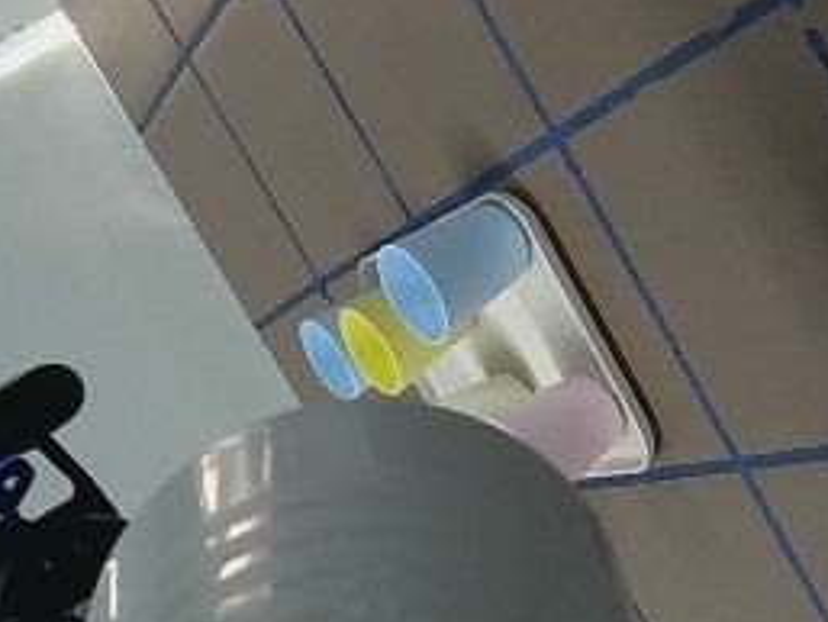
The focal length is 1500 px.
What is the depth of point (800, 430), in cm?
88.7
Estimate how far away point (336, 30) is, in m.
1.10
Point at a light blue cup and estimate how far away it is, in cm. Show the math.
Pixel: (439, 278)
Edges: (397, 307), (513, 214)
Apparent span = sqrt((513 - 397)^2 + (307 - 214)^2) = 149 px
True span ≈ 10.2 cm
Distance from the camera = focal length * true span / apparent span = 1500 * 10.2 / 149 = 102.7 cm
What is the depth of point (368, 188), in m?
1.20
